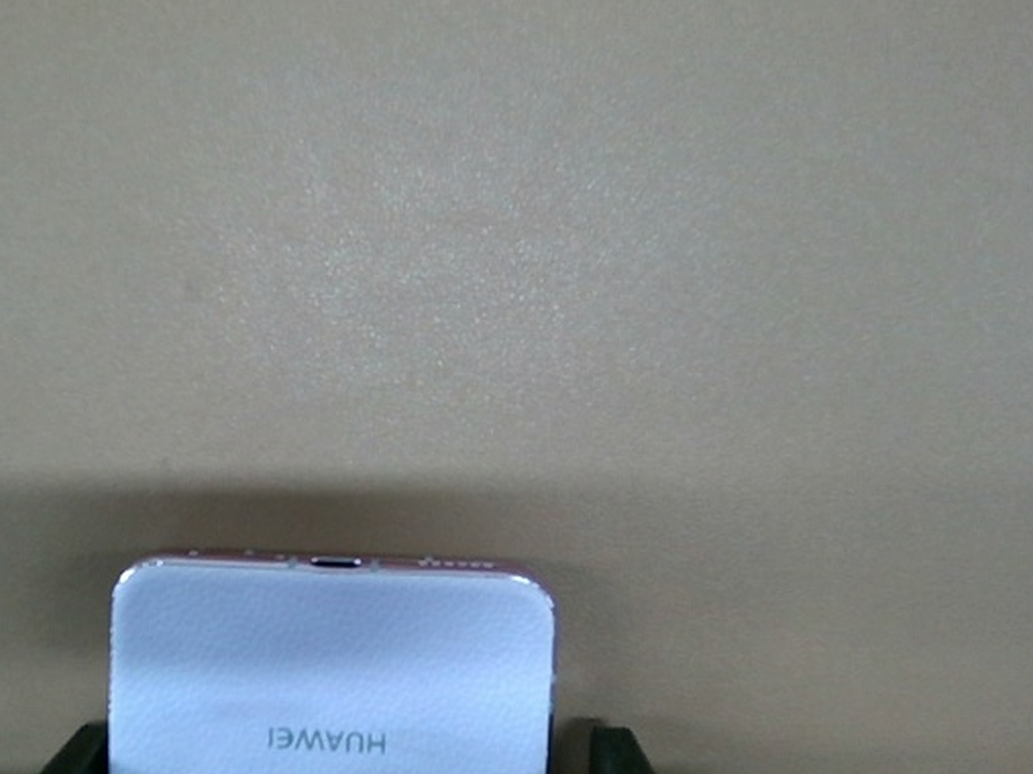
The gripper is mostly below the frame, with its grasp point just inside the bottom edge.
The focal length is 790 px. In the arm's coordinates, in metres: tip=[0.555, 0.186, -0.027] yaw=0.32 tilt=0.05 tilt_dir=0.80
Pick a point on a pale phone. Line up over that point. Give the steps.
Pale phone: pixel (329, 754)
Where the gripper would land: (358, 745)
Offset right in the picture ≈ -0.004 m
Offset up in the picture ≈ 0.014 m
Picture right, in the arm's axes = (cos(yaw), sin(yaw)) = (cos(0.32), sin(0.32)) = (0.949, 0.315)
Picture up, in the arm's axes = (-sin(yaw), cos(yaw)) = (-0.315, 0.949)
Move = offset right × picture right + offset up × picture up = -0.004 × (0.949, 0.315) + 0.014 × (-0.315, 0.949) = (-0.008, 0.012) m
Target = tip + move = (0.555, 0.186) + (-0.008, 0.012) = (0.547, 0.198) m
Distance to move = √((-0.008)² + 0.012²) = 0.014 m
Already lined up (within 0.02 m)? 0.014 < 0.02, so yes
